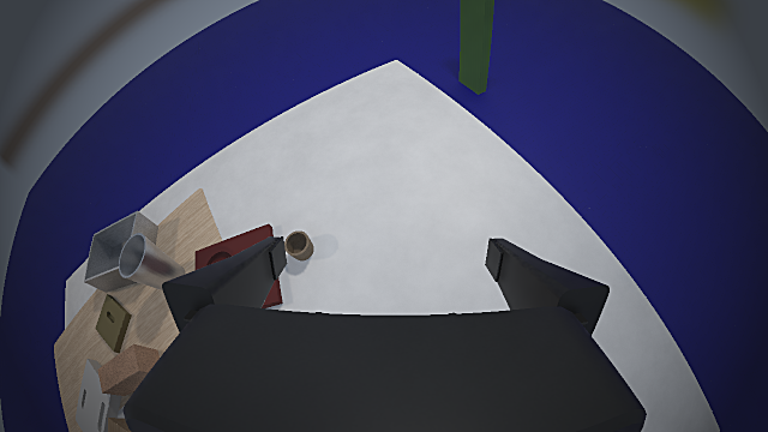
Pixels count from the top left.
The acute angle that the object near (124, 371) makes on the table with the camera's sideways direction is 32 degrees.
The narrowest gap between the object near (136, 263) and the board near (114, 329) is 10.1 centimetres.
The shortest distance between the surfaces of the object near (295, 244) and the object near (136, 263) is 18.3 centimetres.
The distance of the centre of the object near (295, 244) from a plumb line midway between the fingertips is 15.6 centimetres.
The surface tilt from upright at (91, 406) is 89 degrees.
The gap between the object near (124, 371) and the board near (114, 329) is 3.5 centimetres.
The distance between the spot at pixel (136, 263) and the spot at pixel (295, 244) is 25.2 centimetres.
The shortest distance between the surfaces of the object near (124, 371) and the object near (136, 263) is 8.7 centimetres.
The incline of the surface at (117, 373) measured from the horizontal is 1 degree.
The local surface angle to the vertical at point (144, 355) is 0 degrees.
